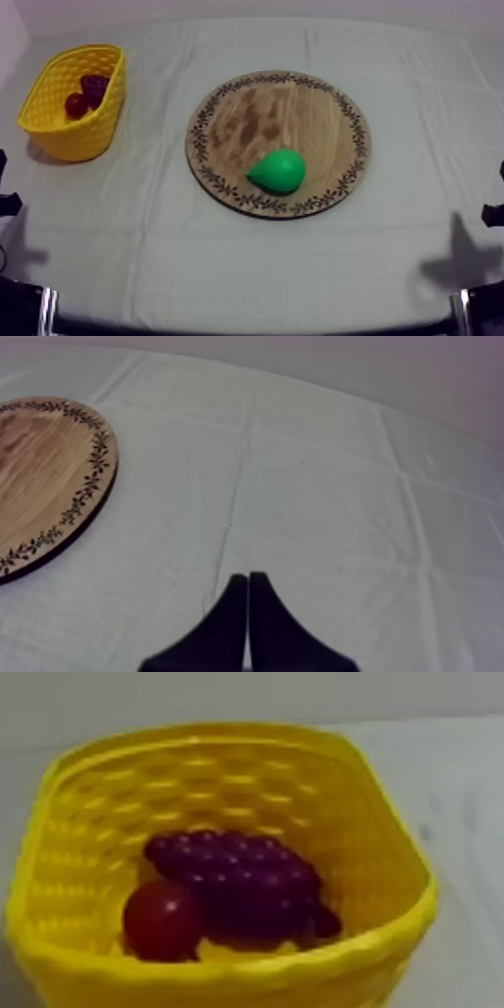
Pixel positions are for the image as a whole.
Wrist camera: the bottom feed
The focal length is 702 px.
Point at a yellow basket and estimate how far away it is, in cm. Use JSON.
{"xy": [125, 1005], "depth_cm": 25.9}
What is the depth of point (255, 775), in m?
0.440
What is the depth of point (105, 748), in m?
0.426
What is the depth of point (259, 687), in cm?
65.3
